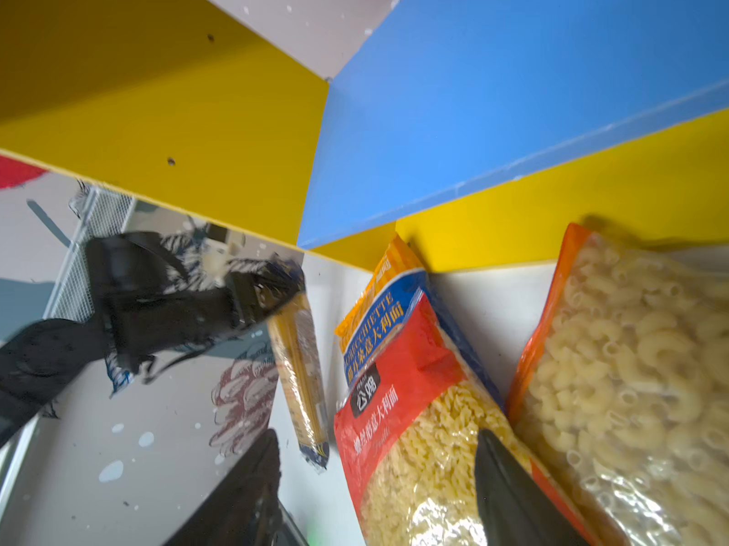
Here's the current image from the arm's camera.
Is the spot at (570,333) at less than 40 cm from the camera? Yep
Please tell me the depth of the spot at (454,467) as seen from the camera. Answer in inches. 8.1 in
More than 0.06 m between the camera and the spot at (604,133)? Yep
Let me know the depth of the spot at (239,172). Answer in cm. 31.3 cm
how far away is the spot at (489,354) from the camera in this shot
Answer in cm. 27.8 cm
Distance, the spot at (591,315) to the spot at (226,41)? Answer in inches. 15.5 in
